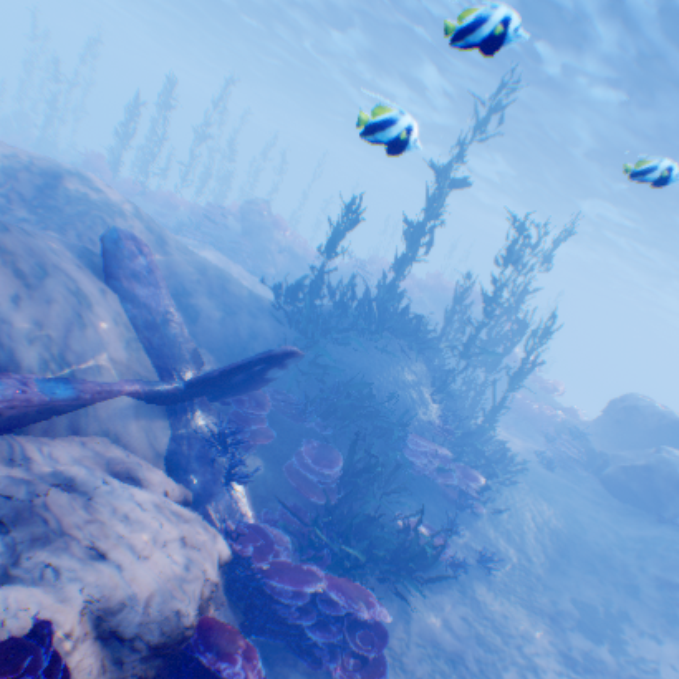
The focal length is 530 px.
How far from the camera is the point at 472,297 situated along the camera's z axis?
2583 cm

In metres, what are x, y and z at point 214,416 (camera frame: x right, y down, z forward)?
(-1.84, 1.19, 7.94)

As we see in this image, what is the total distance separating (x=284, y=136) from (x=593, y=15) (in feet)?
228

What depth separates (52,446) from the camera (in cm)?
565

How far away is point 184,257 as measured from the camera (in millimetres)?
11574

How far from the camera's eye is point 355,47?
29775mm

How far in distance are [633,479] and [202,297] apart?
1277cm

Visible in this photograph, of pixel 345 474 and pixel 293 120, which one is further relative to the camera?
pixel 293 120

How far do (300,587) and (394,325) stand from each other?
8.19 m

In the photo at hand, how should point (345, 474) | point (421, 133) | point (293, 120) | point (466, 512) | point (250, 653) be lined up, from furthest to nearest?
point (293, 120)
point (421, 133)
point (466, 512)
point (345, 474)
point (250, 653)

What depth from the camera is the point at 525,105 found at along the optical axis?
24927 millimetres

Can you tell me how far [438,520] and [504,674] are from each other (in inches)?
131

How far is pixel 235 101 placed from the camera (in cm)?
7244

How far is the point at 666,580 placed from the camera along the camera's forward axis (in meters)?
11.2

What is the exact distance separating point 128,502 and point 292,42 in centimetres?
3553

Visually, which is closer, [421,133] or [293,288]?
[293,288]

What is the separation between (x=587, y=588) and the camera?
10.7 m

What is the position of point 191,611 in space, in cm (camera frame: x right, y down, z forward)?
(-124, 230, 429)

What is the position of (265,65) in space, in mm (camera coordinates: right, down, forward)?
(-5485, -20796, 44511)

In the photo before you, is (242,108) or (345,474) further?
(242,108)

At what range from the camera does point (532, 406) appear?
73.3ft

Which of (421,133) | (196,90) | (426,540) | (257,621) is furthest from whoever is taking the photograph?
(196,90)

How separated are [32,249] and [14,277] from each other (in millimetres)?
597
